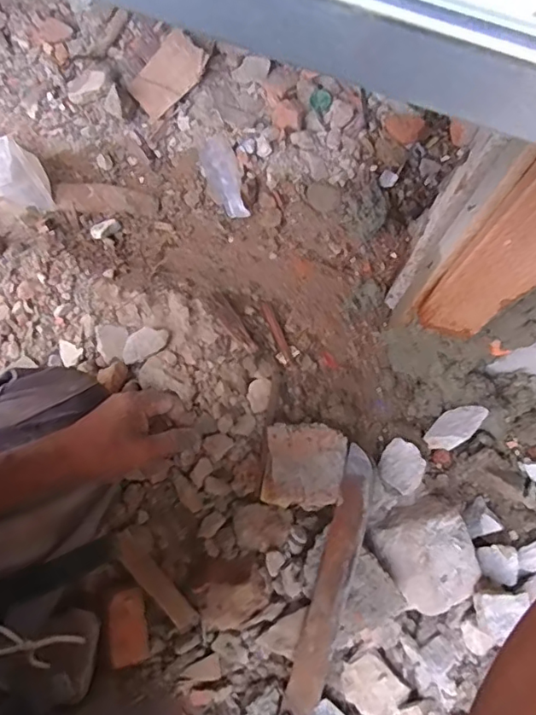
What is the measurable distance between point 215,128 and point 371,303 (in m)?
0.325

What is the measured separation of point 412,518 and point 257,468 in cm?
17.6

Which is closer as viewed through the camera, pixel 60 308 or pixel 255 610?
pixel 255 610

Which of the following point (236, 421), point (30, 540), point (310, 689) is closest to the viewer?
point (30, 540)

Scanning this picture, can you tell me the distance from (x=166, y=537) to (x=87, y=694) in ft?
0.554

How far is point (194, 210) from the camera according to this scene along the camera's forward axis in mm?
750

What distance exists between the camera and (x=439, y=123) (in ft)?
2.385

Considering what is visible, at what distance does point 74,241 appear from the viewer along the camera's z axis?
28.23 inches

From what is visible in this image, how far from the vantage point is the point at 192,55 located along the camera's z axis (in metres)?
0.724

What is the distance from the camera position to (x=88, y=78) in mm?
746

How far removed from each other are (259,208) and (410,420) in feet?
1.130

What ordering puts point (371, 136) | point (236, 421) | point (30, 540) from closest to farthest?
point (30, 540) → point (236, 421) → point (371, 136)

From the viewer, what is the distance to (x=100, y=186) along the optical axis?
74.5 centimetres

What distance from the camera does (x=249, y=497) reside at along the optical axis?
61.7 centimetres

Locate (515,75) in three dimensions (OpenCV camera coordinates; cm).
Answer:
(8.0, -9.1, 17.6)

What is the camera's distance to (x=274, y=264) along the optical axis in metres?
0.732

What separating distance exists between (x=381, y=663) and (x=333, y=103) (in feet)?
2.230

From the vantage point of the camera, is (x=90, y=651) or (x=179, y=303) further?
(x=179, y=303)

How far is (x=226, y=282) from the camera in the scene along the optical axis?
724mm

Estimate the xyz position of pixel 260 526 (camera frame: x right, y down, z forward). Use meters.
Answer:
(-0.008, 0.187, 0.603)

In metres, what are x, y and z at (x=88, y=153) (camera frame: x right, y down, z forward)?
(-0.249, -0.283, 0.753)

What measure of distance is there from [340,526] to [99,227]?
489mm
